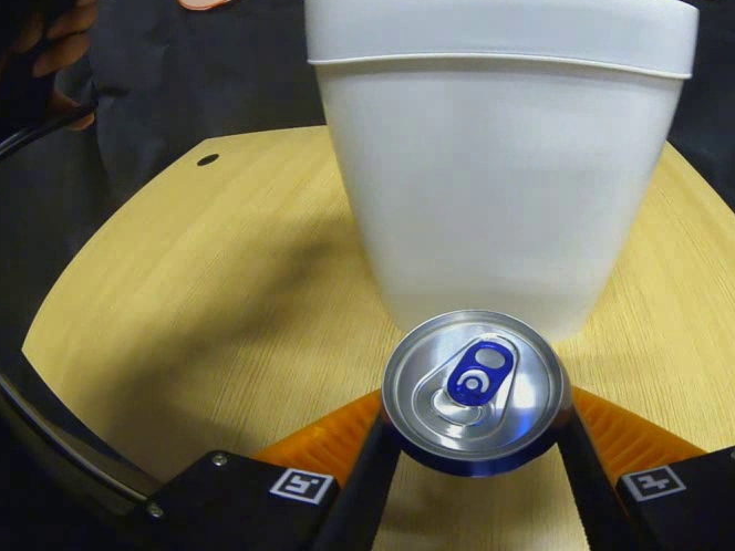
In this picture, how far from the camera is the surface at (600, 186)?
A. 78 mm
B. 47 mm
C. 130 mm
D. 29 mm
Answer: C
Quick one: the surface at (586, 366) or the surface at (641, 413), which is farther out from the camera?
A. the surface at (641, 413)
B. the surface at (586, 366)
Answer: B
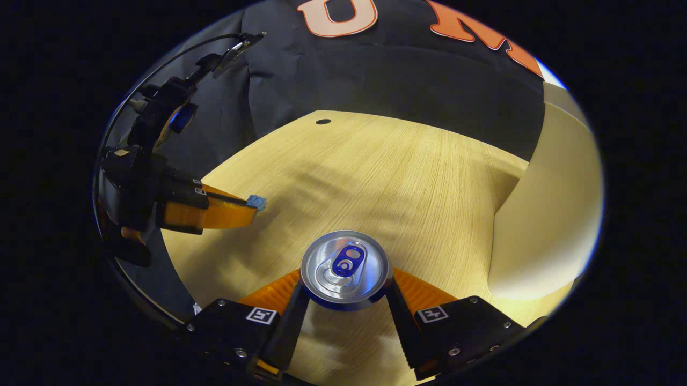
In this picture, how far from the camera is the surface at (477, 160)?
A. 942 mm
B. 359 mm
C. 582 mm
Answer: B
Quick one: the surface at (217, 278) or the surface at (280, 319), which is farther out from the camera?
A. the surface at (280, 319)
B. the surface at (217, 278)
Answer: B
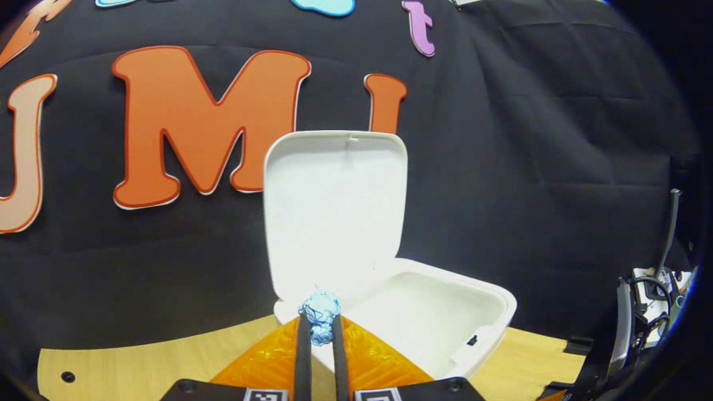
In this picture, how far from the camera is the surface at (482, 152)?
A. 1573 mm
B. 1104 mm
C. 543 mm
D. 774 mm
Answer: D
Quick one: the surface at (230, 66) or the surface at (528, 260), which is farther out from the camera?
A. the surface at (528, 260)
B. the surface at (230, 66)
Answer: A
